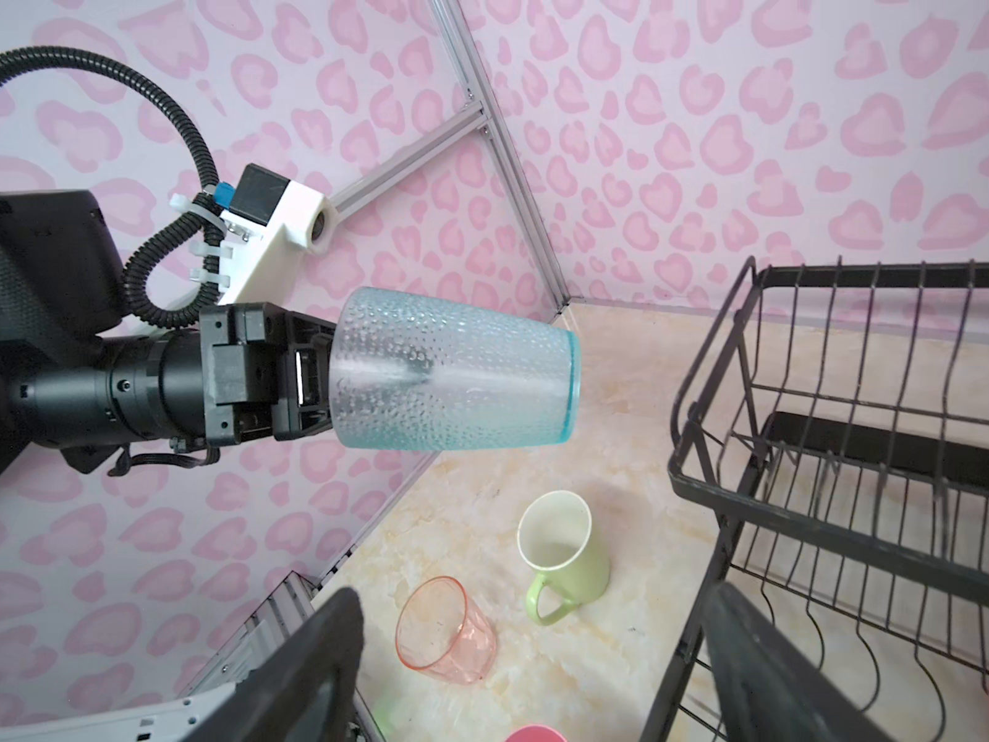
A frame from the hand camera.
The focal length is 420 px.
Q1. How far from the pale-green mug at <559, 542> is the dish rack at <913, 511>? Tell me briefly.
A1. Looks like 35 centimetres.

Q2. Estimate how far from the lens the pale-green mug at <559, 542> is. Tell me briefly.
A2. Estimated at 49 centimetres.

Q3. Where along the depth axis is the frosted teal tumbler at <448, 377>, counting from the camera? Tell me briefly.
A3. About 19 centimetres from the camera.

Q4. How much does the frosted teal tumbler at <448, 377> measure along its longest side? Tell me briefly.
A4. Approximately 11 centimetres.

